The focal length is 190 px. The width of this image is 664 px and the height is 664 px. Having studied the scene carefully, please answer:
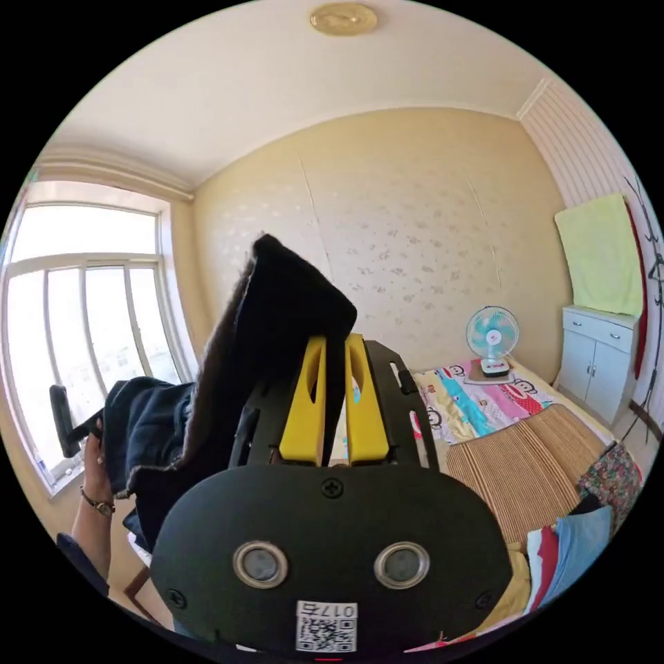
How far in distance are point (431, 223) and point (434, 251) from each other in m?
0.217

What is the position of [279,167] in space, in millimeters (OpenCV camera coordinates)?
(-448, -1484, 1259)

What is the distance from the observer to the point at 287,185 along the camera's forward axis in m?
1.300

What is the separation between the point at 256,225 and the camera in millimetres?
1429

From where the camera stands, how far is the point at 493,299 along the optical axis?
3.949ft

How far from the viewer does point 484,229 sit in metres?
1.075

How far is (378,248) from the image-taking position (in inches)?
52.12

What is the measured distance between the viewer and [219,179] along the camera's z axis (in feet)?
4.479

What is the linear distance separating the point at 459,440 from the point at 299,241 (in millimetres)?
1689

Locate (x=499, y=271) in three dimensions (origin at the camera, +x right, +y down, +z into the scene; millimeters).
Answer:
(1342, -520, 1127)

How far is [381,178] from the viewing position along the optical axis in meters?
1.161

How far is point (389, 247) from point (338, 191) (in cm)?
60.4

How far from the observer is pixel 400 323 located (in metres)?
1.446

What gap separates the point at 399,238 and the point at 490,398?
1.265 m

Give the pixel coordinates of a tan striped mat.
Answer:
(539, 464)
